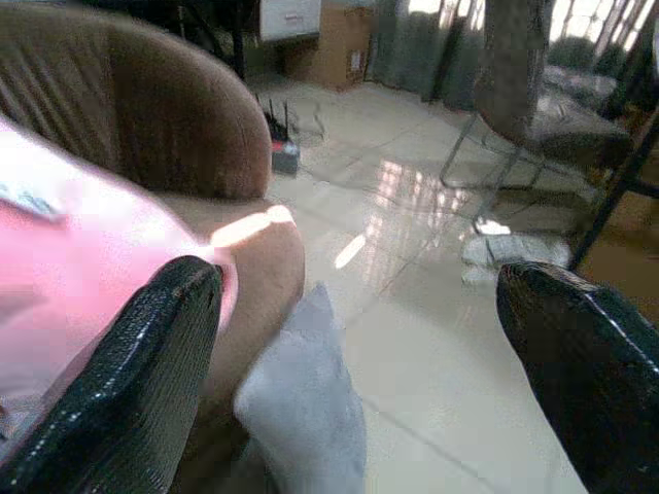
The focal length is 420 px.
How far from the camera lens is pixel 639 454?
0.062 m

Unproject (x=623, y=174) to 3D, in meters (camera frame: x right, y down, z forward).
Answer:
(0.647, -0.151, 0.909)

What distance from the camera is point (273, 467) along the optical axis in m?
0.632

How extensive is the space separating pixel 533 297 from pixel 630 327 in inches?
0.84

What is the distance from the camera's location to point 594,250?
3.773ft

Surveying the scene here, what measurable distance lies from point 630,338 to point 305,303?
2.146 ft

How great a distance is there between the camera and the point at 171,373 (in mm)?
71

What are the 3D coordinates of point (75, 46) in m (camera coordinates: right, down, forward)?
(-0.477, -0.372, 0.788)

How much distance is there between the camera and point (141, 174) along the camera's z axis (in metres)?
0.894

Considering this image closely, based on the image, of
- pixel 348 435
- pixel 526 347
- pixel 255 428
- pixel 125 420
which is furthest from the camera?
pixel 348 435

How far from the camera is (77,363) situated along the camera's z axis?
2.40 inches

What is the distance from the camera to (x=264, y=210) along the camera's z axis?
895mm

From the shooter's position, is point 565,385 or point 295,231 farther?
point 295,231

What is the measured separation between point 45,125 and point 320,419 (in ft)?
2.345

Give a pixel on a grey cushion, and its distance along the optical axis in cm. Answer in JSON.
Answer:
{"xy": [304, 402], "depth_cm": 59.1}

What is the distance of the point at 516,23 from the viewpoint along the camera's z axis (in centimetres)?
120.4

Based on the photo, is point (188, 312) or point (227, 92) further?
point (227, 92)

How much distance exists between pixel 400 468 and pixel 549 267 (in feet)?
2.931
